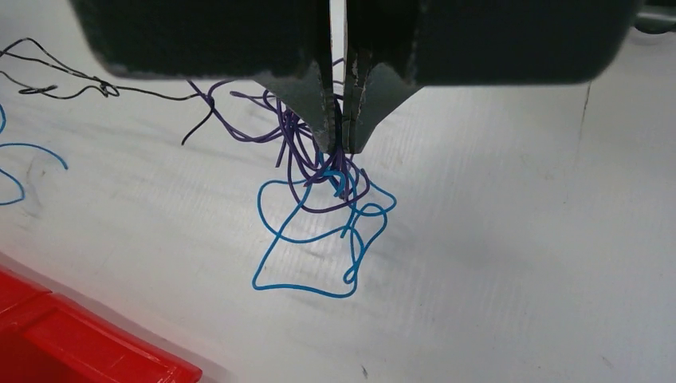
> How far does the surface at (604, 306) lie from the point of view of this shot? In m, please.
0.192m
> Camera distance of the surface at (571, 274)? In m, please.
0.200m
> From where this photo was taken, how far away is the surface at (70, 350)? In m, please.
0.192m
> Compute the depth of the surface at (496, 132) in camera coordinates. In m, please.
0.230m
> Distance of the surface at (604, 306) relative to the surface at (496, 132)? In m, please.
0.119m
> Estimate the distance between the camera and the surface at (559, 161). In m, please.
0.219m
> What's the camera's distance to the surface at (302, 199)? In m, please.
0.240m
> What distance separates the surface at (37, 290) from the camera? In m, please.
0.222m
